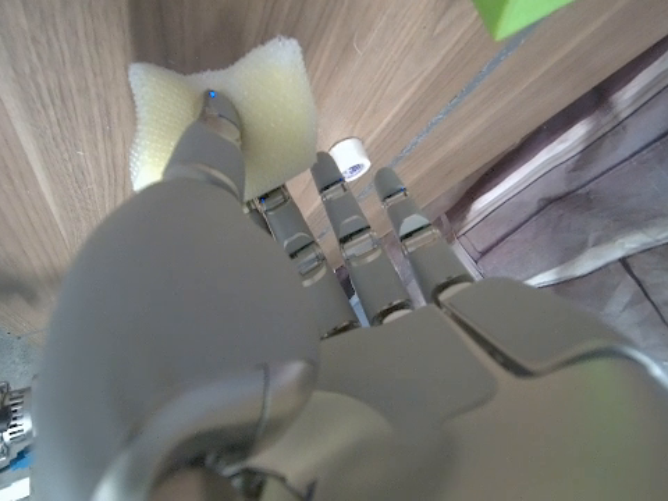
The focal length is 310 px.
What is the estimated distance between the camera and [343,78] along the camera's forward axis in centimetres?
24.2

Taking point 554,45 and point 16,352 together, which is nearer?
point 554,45

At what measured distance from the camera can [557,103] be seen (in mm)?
463

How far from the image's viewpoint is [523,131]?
20.15 inches

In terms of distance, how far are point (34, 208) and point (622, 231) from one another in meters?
0.691

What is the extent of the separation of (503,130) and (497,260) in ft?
0.742

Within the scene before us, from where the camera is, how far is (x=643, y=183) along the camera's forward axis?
461 mm

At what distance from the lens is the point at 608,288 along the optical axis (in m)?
0.476

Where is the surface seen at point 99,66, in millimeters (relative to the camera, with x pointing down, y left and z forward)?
(-89, 124, 160)

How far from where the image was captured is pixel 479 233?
599 mm

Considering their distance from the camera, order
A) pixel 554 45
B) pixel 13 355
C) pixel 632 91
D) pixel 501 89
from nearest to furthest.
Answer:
pixel 554 45 → pixel 501 89 → pixel 632 91 → pixel 13 355

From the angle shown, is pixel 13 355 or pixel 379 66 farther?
pixel 13 355

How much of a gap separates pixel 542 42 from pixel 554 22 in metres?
0.020

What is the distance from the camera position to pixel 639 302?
1.461 feet

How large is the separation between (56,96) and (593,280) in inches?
25.78

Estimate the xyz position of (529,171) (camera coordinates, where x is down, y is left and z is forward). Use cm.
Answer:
(-12.1, -32.7, 53.9)

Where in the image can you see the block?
(517, 14)

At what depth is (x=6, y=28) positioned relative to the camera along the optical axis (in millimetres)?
131
